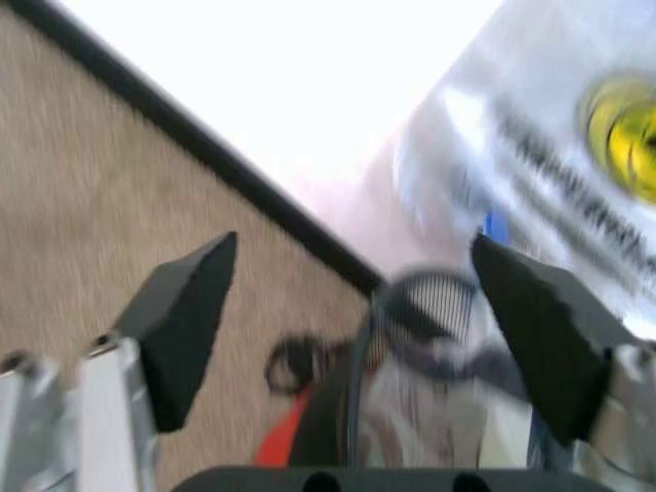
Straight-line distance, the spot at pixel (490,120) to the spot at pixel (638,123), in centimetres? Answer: 12 cm.
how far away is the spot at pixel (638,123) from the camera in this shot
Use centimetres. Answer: 29 cm.
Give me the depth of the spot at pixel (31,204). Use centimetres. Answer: 35 cm.
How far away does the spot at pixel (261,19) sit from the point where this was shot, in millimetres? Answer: 356 mm.
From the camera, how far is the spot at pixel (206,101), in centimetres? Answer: 43 cm.
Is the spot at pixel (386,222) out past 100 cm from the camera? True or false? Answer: False.
